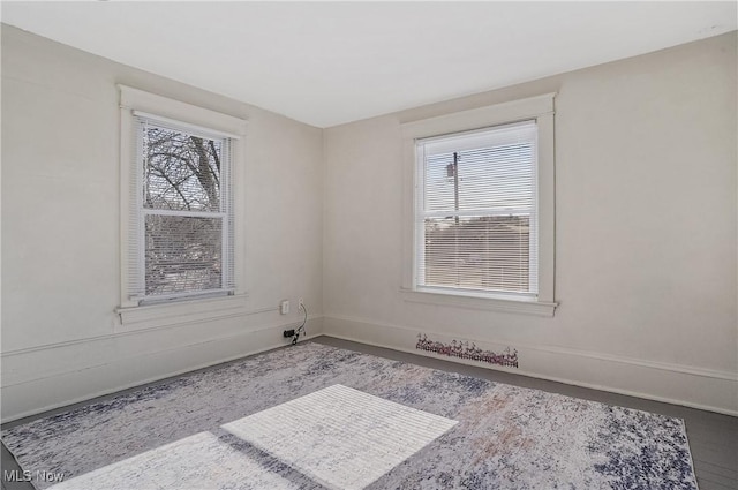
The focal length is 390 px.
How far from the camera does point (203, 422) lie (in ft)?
8.13

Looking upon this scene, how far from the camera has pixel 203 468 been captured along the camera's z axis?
198cm

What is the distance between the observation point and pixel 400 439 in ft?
7.47

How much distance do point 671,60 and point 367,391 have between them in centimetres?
331

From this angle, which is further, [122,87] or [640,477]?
[122,87]

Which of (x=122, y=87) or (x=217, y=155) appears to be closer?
(x=122, y=87)

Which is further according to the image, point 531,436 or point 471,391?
point 471,391

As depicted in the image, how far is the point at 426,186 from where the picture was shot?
4113 mm

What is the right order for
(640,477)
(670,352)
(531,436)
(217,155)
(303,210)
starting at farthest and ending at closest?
(303,210), (217,155), (670,352), (531,436), (640,477)

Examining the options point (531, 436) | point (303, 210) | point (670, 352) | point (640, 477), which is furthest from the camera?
point (303, 210)

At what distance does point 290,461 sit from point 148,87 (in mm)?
3048

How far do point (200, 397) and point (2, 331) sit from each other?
129 cm

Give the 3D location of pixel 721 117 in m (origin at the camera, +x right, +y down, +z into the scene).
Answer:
(2.39, -0.87, 2.66)

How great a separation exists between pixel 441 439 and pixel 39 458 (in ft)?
7.05

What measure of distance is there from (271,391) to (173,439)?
2.78 feet

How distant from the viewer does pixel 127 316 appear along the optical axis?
3074 millimetres

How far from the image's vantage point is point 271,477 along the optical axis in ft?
6.26

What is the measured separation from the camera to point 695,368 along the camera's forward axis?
2.74 m

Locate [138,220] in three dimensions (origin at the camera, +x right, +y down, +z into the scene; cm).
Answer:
(-186, -20, 317)

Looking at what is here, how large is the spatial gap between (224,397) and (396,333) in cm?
194

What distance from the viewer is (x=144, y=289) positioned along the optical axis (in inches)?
127

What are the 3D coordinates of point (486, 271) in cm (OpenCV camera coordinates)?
(111, 25, 371)

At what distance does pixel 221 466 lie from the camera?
2.00 m
